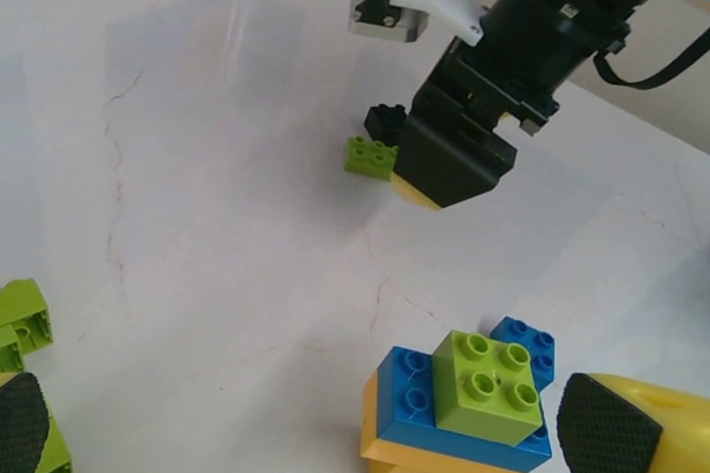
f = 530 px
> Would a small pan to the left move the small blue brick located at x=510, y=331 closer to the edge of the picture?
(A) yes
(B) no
(A)
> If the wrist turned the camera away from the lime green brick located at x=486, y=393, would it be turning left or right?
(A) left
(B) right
(A)
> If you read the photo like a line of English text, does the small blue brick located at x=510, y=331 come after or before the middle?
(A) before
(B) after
(B)
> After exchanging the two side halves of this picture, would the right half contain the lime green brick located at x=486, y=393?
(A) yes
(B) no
(B)
